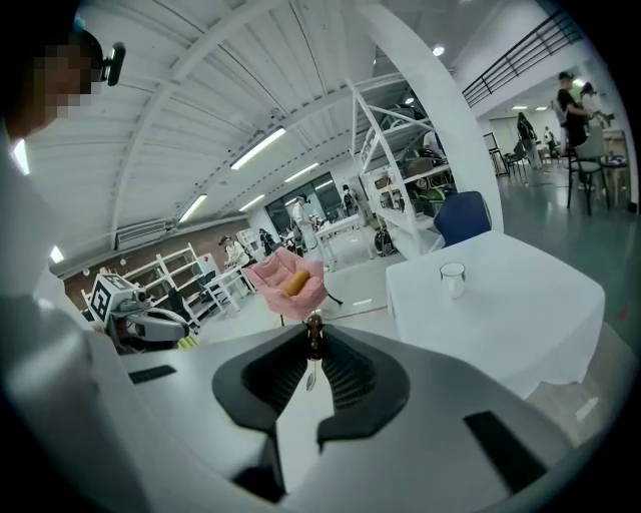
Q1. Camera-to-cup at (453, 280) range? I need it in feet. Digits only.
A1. 1.1

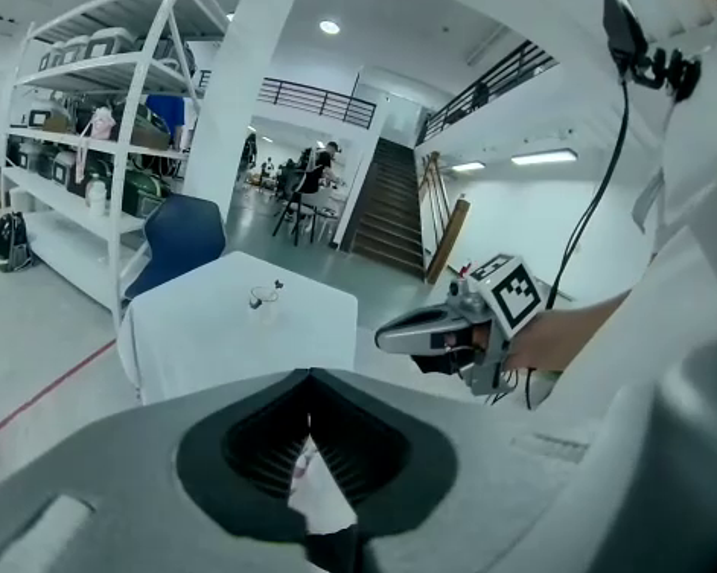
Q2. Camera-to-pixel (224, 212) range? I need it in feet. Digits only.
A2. 4.3

